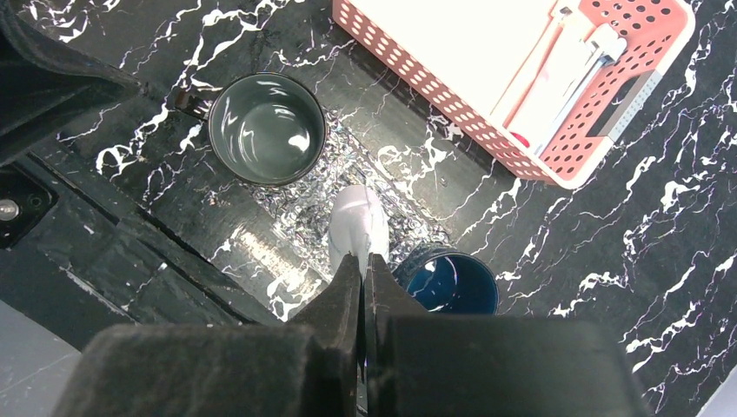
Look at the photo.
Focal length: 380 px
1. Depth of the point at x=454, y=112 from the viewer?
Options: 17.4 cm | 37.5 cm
37.5 cm
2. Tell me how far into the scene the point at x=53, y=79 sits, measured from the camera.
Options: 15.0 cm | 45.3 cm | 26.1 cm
15.0 cm
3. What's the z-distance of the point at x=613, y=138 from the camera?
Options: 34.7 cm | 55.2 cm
34.7 cm
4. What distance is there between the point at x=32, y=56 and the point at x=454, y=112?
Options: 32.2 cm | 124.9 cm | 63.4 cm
32.2 cm
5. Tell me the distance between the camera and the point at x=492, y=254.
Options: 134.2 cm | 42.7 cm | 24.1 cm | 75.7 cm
42.7 cm
